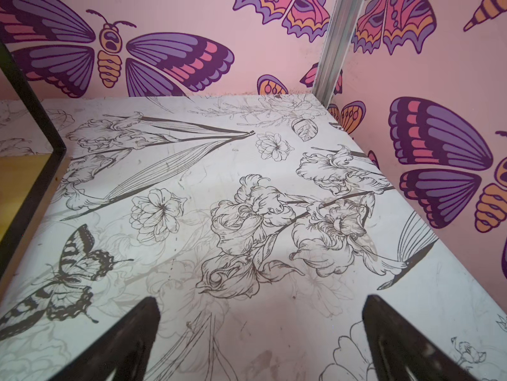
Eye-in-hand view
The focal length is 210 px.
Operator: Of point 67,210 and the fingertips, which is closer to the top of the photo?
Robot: Point 67,210 is nearer the top of the photo than the fingertips.
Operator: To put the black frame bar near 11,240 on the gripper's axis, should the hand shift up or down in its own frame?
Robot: Move the gripper down.
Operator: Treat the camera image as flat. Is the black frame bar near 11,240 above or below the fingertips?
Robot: The black frame bar near 11,240 appears above the fingertips in the camera image.
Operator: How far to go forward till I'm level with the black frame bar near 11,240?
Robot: Roughly 73 mm ahead of the tips.
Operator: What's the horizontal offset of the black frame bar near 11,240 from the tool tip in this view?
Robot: Close to 204 mm left.
